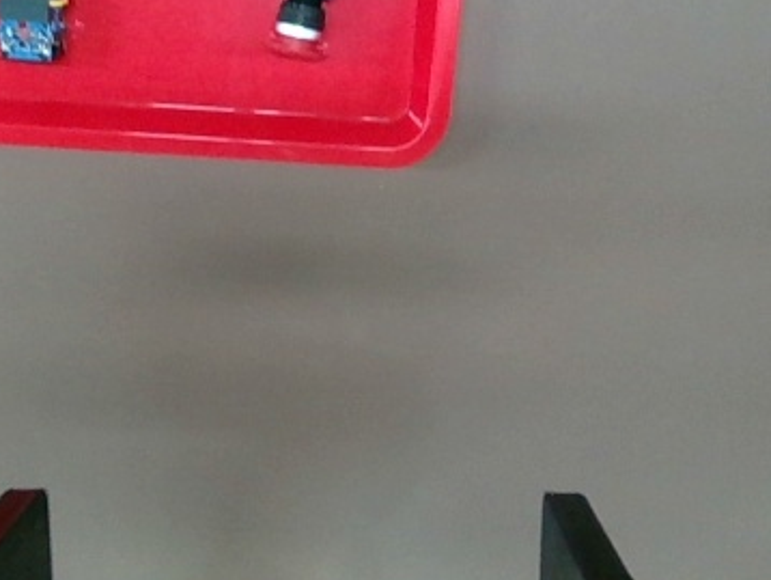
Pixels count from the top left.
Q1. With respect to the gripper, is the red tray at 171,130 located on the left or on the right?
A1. Left.

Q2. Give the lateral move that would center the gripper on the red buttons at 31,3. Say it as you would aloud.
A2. Left by eighteen centimetres.

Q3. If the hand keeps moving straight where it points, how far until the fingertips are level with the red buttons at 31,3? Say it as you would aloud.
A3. Thirty-four centimetres.

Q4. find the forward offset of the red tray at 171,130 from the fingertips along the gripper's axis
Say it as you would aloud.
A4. Thirty-seven centimetres.

